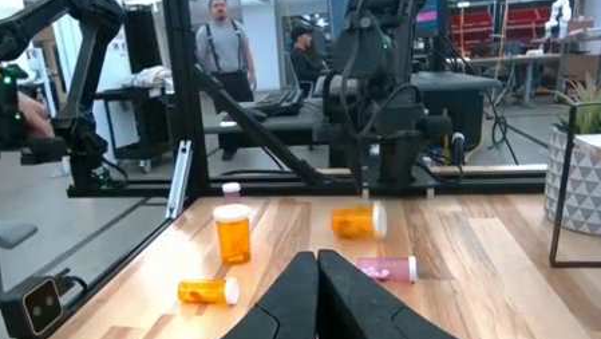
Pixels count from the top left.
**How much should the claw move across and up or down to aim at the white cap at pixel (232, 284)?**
I'd say 59 mm to the left and 197 mm down.

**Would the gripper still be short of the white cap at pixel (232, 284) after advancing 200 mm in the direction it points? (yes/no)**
Yes.

